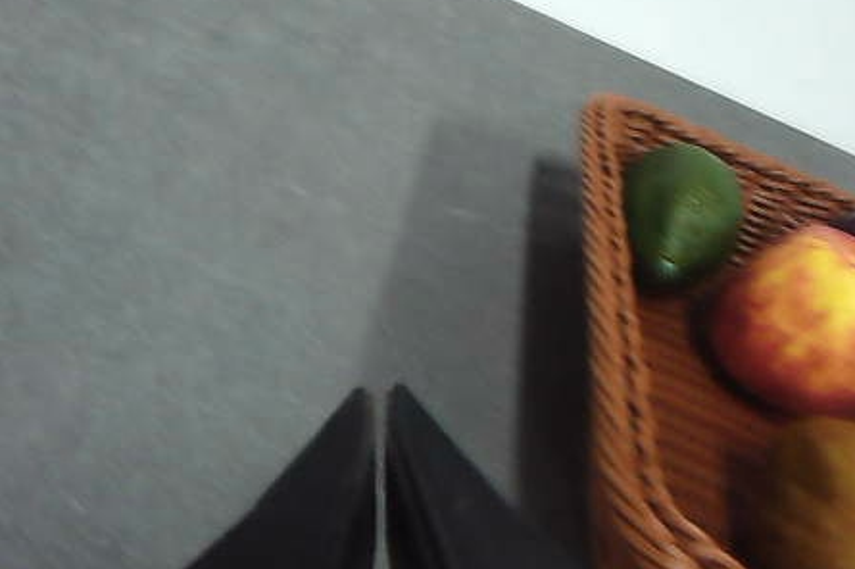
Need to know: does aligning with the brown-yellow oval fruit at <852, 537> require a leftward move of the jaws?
no
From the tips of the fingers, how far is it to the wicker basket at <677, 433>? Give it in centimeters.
approx 23.2 centimeters
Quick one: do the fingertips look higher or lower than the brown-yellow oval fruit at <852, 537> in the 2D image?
In the 2D image, the fingertips appear higher than the brown-yellow oval fruit at <852, 537>.
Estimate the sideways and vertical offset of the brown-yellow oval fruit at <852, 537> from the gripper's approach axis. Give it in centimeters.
It's 13.3 centimeters right and 10.6 centimeters down.
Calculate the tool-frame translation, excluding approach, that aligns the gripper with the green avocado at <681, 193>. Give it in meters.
Shift 0.127 meters right and 0.056 meters down.
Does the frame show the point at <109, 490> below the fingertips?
Yes.
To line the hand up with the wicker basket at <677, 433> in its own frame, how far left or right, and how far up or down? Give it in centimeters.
You'd move 10.7 centimeters right and 12.1 centimeters down.
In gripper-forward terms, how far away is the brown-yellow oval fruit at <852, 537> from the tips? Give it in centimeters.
Estimated 9.6 centimeters.
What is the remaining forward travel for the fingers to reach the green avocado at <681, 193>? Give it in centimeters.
Roughly 24.7 centimeters.
